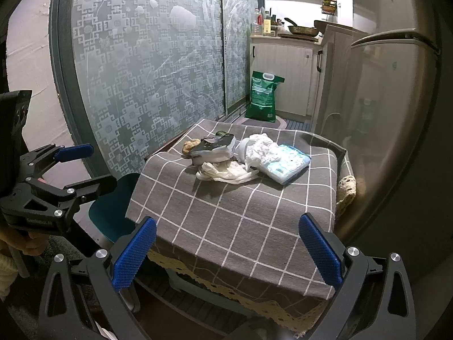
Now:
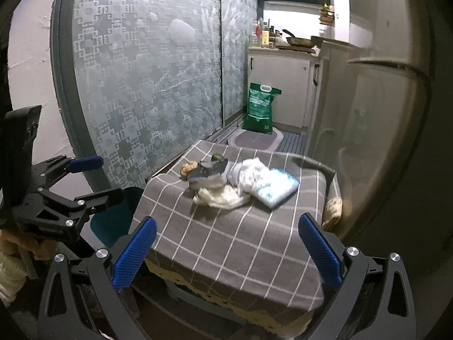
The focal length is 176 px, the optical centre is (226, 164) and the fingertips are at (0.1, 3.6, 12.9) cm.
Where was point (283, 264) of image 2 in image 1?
[298, 245]
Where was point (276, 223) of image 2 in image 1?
[289, 199]
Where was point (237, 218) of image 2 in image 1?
[245, 195]
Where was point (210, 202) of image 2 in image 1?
[215, 177]
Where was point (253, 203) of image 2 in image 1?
[262, 179]
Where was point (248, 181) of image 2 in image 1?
[256, 155]
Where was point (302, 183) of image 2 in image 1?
[313, 160]
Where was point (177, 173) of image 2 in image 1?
[179, 152]
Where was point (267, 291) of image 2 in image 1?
[281, 277]
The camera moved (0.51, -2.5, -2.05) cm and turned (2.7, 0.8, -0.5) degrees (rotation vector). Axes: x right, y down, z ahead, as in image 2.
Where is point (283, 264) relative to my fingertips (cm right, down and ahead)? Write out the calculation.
In image 1: (298, 245)
Lens distortion: large, but it mostly cancels out here
Without the rotation = (298, 245) rotated by (-2.7, -0.8, 0.5) degrees = (296, 255)
Parallax in x = 296 - 283 = 13 px
Pixels from centre = 296 - 226 = 70 px
Depth = (focal length * move right - pixels from centre * move ahead) / parallax = (176 * 0.51 - 70 * (-2.05)) / 13 = (89.76 - (-143.5)) / 13 = 233.26 / 13 = 17.9 cm
Right of the camera ~ 6.9 cm
Down from the camera ~ 11.9 cm
From the fingertips = (right, down, depth) - fingertips = (6.9, 11.9, 17.9) - (0.1, 3.6, 12.9) = (6.8, 8.3, 5.0) cm
If I closed now, would that point be between the fingertips? no
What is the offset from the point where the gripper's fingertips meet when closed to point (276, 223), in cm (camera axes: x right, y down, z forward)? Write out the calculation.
In image 1: (289, 199)
Lens distortion: too large to triangulate
Depth by eye ~ 21.0 cm
Right of the camera ~ 6.4 cm
Down from the camera ~ 7.4 cm
From the fingertips = (right, down, depth) - fingertips = (6.4, 7.4, 21.0) - (0.1, 3.6, 12.9) = (6.3, 3.8, 8.1) cm
If I closed now, would that point be between the fingertips? no
